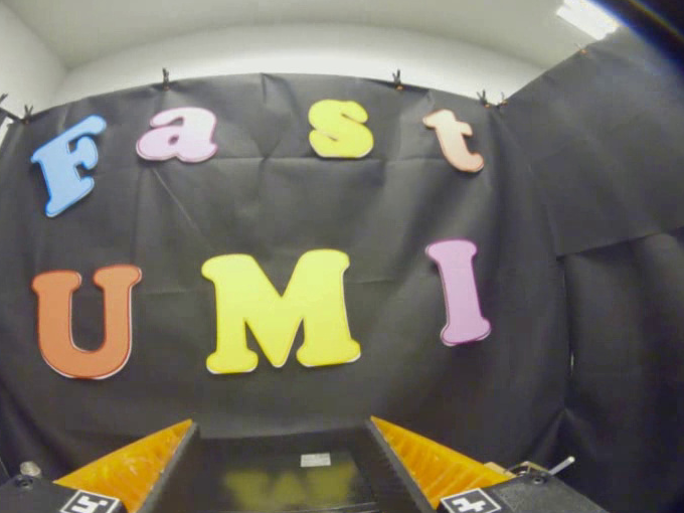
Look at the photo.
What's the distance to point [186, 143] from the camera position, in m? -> 0.785 m.
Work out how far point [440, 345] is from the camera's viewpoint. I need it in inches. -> 28.8 in.
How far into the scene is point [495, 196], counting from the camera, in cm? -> 90.2 cm.
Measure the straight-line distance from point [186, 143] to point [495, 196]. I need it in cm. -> 91.3 cm.
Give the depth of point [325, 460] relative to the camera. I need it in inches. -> 17.1 in.
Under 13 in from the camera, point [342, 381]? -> No.
